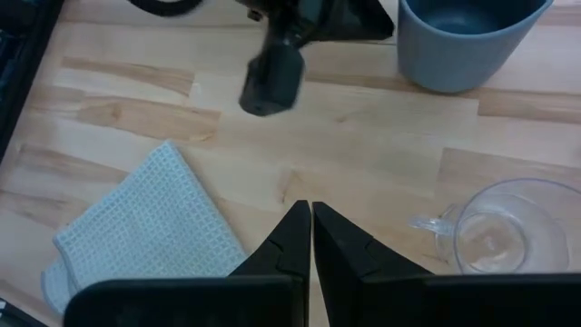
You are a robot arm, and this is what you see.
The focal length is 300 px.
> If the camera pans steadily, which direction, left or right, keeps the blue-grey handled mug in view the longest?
right
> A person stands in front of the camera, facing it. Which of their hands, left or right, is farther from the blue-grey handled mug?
right
